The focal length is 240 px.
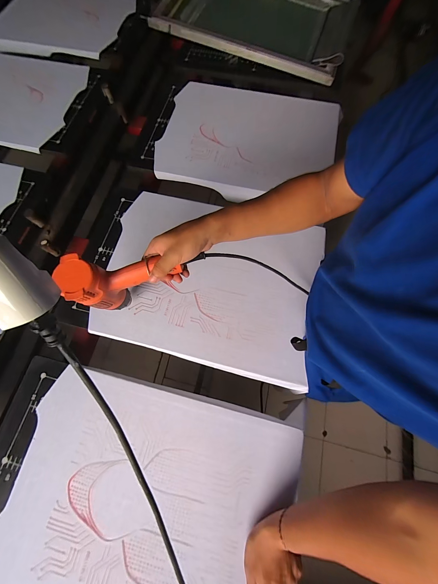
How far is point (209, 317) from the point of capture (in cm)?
56.7

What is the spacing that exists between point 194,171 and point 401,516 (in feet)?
2.556

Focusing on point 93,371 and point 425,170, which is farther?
point 93,371

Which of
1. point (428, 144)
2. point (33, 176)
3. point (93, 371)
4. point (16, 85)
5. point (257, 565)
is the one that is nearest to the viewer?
point (428, 144)

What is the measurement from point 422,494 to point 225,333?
0.369m

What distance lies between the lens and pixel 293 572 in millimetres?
424

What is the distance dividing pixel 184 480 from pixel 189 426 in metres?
0.090

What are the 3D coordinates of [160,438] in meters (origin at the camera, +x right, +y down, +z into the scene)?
(-0.117, 0.291, 0.489)

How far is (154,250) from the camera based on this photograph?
371 mm

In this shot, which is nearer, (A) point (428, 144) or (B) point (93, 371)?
(A) point (428, 144)

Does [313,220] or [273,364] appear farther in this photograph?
[273,364]

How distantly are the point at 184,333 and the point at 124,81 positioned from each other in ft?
3.507

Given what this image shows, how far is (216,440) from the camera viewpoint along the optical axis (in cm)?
49.5

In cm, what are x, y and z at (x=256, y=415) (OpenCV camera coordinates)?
(7.7, 25.5, 51.6)

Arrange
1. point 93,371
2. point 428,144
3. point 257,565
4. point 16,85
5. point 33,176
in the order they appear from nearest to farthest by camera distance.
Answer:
point 428,144 < point 257,565 < point 93,371 < point 33,176 < point 16,85

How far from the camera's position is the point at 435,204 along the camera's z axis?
218 mm

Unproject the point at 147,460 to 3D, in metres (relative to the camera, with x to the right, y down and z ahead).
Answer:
(-0.141, 0.326, 0.479)

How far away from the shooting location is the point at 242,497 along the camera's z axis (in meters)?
0.473

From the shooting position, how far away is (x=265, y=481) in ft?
1.563

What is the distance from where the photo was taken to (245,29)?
95.8 centimetres

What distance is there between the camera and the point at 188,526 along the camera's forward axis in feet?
1.512

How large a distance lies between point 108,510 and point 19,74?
136.9cm

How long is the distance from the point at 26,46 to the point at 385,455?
2.556 m
